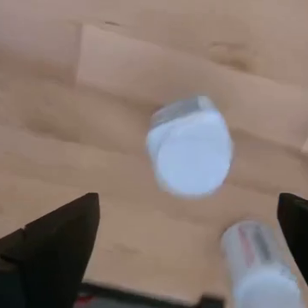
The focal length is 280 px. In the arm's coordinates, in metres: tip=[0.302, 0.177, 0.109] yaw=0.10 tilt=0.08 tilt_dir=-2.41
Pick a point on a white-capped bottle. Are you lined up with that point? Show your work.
White-capped bottle: at (189, 154)
Spot straight below the gripper: (191, 160)
Gap right in the picture ≈ -0.001 m
Gap up in the picture ≈ 0.003 m
Picture right, in the arm's axes = (cos(yaw), sin(yaw)) = (cos(0.10), sin(0.10)) = (0.995, 0.100)
Picture up, in the arm's axes = (-sin(yaw), cos(yaw)) = (-0.100, 0.995)
Move = gap right × picture right + gap up × picture up = -0.001 × (0.995, 0.100) + 0.003 × (-0.100, 0.995) = (-0.001, 0.003) m
Target = tip + move = (0.302, 0.177) + (-0.001, 0.003) = (0.301, 0.180) m
Length of the move = √((-0.001)² + 0.003²) = 0.003 m
Lined up (within 0.02 m)? 0.003 < 0.02, so yes
